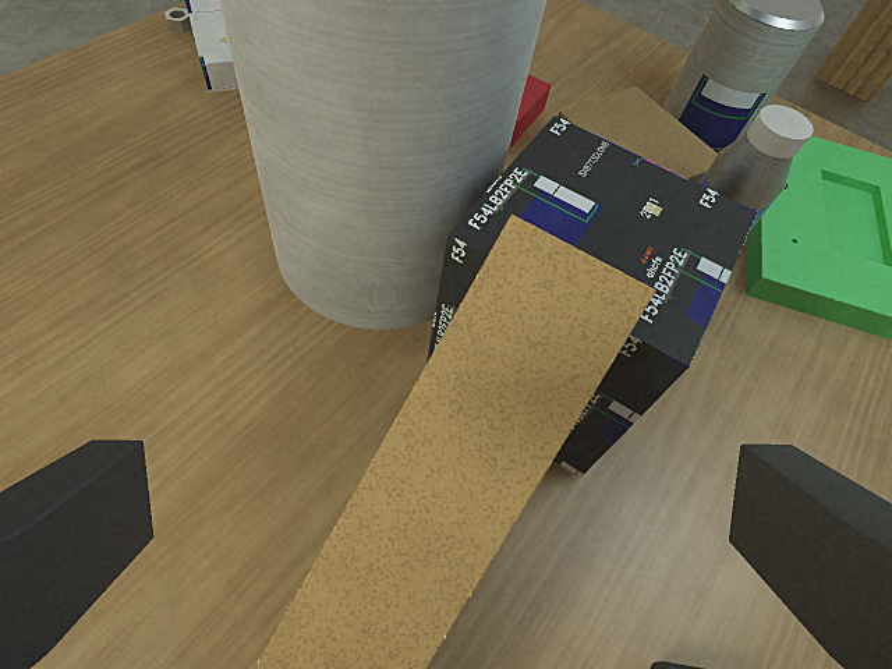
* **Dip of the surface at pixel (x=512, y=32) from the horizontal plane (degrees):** 90
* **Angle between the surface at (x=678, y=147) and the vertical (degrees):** 90
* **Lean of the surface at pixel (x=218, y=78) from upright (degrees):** 21
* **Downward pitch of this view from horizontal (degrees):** 57
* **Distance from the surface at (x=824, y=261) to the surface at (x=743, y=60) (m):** 0.16
